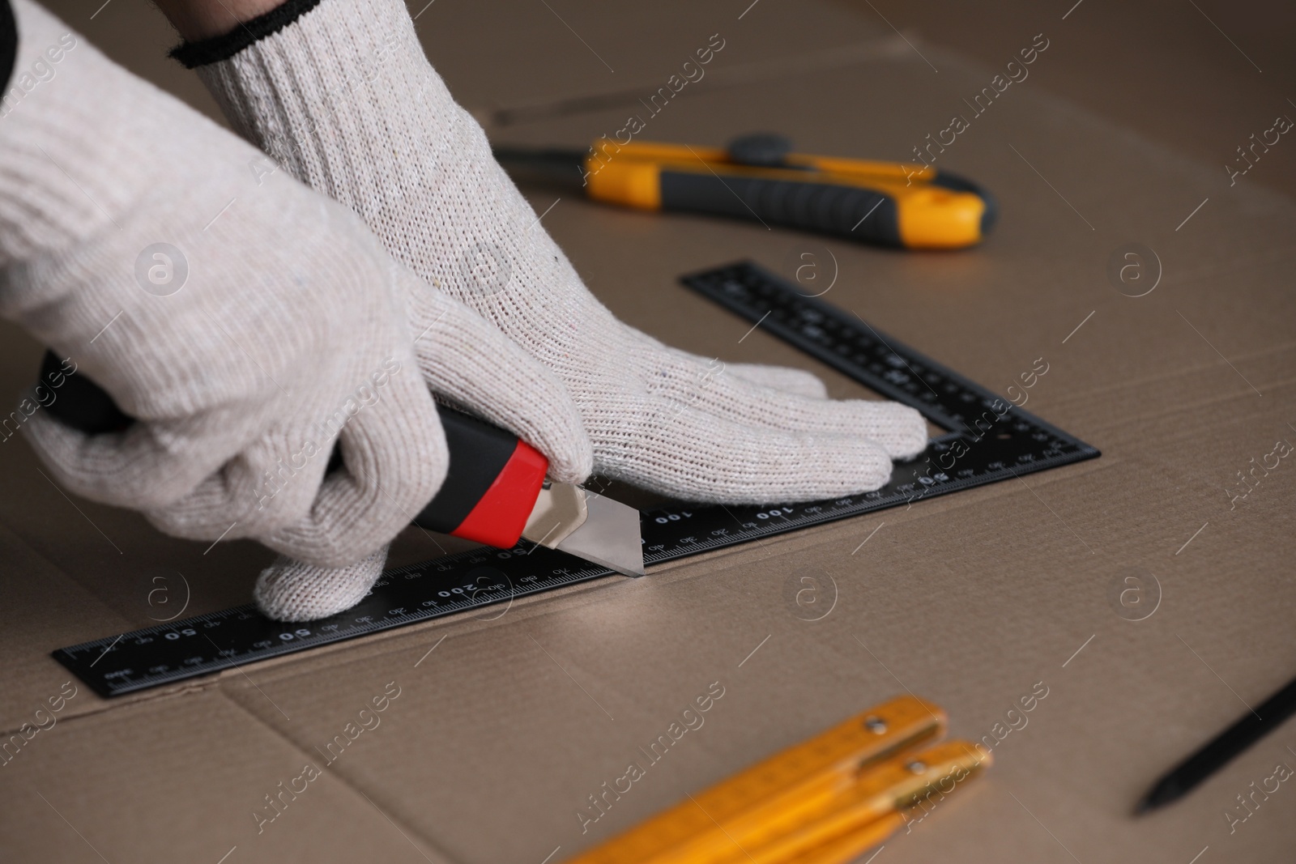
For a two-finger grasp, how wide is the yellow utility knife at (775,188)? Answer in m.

About 0.033 meters

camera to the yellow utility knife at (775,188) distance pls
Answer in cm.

About 72.7 centimeters

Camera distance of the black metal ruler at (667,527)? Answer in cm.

About 53.7 centimeters

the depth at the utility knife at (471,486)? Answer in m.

About 0.482 meters

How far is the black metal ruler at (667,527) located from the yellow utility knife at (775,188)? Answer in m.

About 0.229 meters

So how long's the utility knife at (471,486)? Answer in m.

About 0.159 meters

